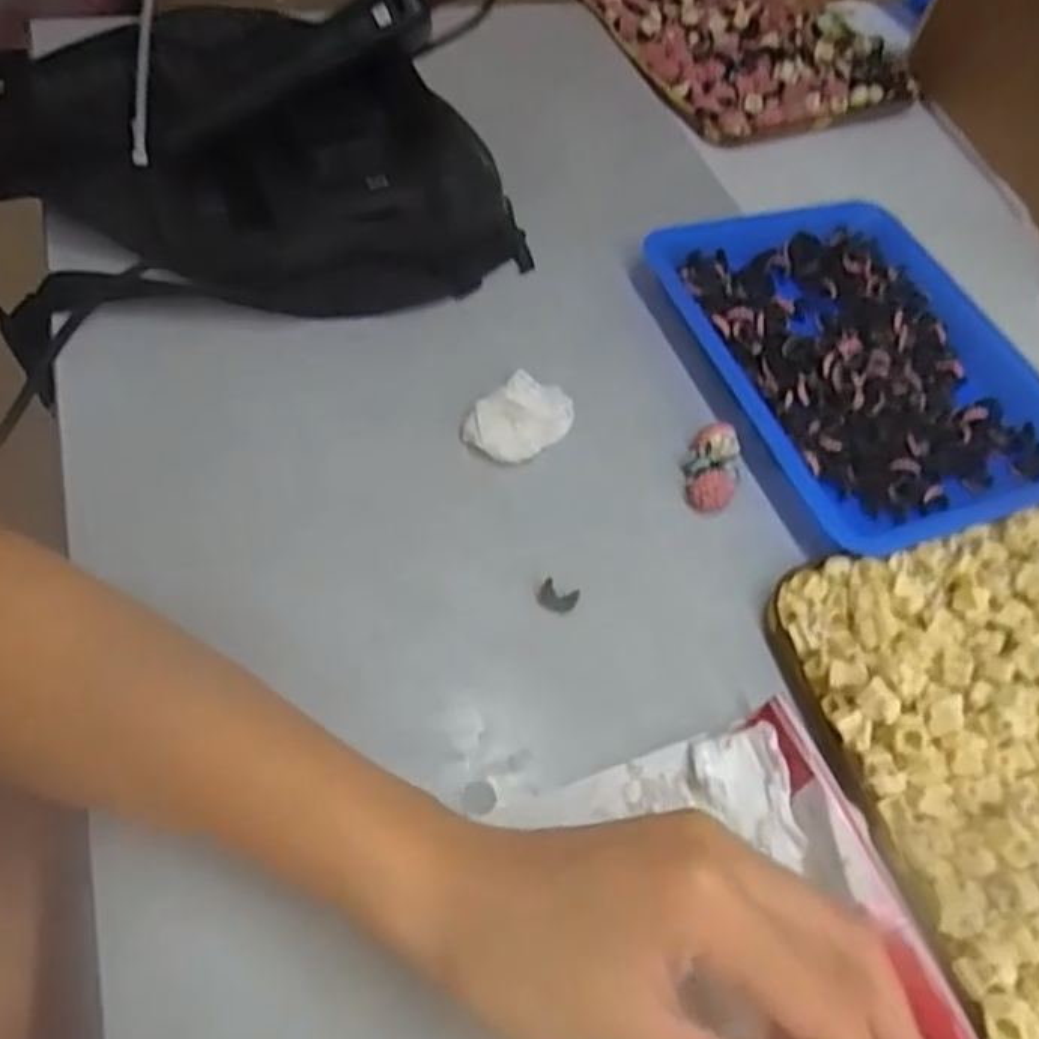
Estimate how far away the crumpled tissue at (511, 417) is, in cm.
41.5
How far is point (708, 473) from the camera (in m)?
0.403
